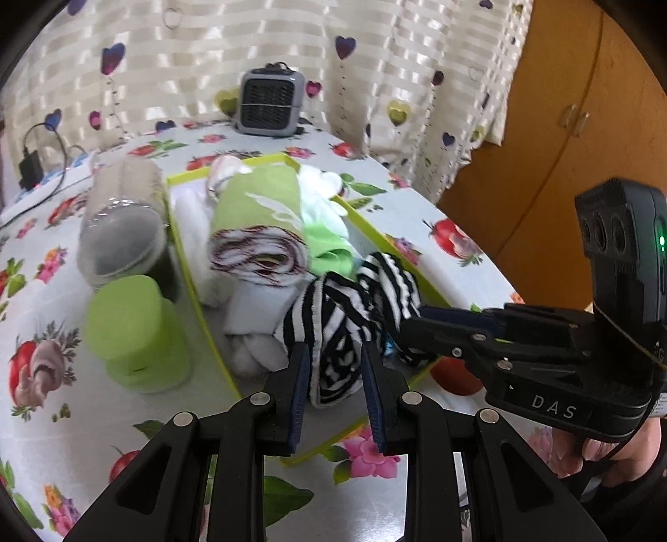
How much distance separates the camera from the point at (331, 342)? I need it in centimetres. Answer: 12.2
Depth estimate for the point at (252, 86), please. I need it in centimetres. Answer: 33.5
If I drew a straight line from the point at (539, 351) to the point at (252, 86), how long would it be? I need it in centimetres. Answer: 50.7
